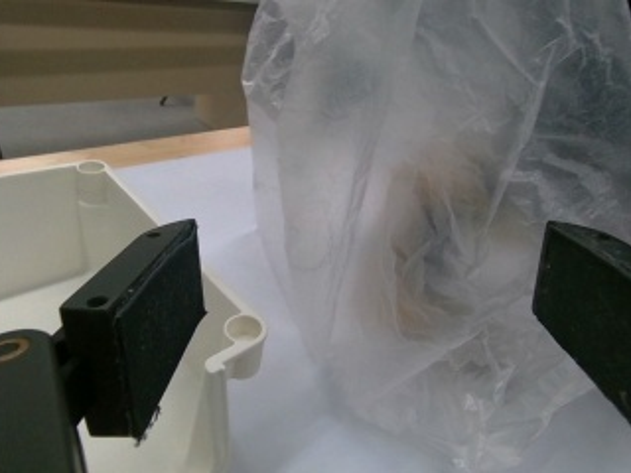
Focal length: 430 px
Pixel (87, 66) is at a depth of 1.398 meters.
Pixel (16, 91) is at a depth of 1.304 meters.
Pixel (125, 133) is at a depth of 2.045 meters.
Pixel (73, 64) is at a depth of 1.369 meters.
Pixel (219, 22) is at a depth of 1.608 meters.
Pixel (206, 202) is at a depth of 0.424 meters.
